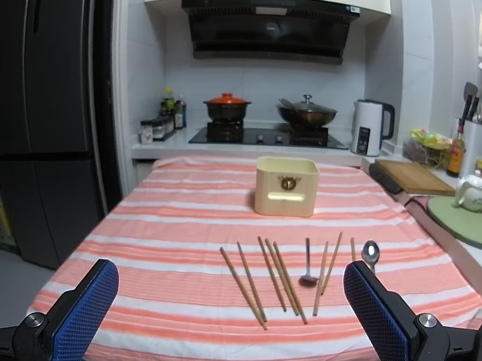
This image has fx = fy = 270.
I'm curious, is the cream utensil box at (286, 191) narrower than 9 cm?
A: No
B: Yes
A
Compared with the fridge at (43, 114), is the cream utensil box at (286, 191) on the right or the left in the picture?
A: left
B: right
B
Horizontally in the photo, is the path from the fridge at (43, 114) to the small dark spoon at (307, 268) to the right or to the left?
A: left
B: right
B
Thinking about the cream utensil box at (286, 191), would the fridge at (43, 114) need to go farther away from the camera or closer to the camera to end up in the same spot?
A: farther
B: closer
B
